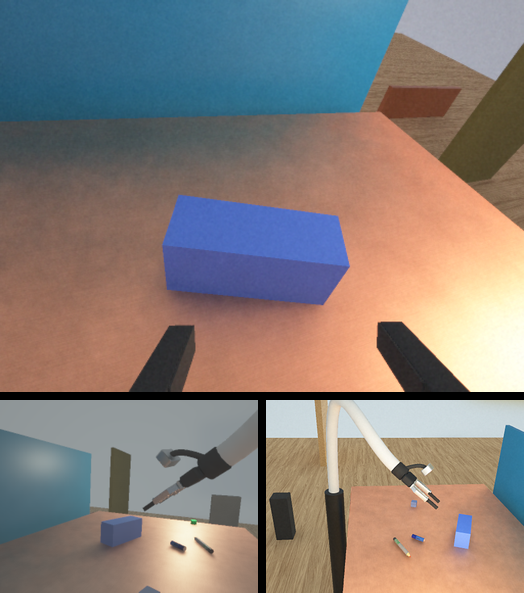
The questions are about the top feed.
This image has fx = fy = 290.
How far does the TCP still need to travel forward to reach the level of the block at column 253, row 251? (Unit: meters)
Around 0.098 m

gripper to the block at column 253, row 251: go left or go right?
Left

